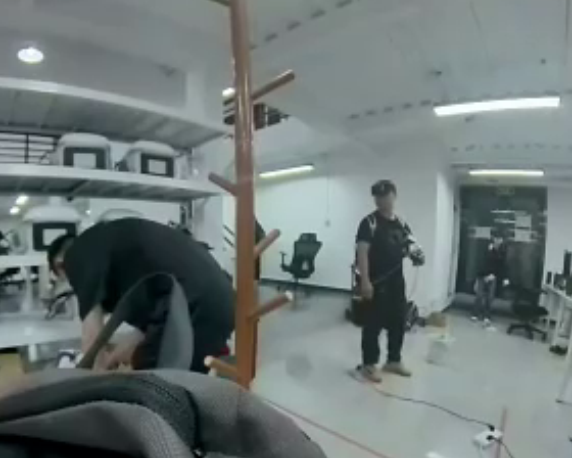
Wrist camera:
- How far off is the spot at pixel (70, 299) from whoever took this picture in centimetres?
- roughly 132 centimetres
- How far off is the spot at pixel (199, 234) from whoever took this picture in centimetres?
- roughly 241 centimetres
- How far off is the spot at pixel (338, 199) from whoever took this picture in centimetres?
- roughly 535 centimetres
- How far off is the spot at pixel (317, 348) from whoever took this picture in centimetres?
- roughly 319 centimetres
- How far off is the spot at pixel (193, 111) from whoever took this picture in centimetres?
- roughly 256 centimetres
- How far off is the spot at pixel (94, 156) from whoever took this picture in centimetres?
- roughly 146 centimetres
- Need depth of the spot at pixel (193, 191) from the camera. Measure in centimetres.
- roughly 193 centimetres
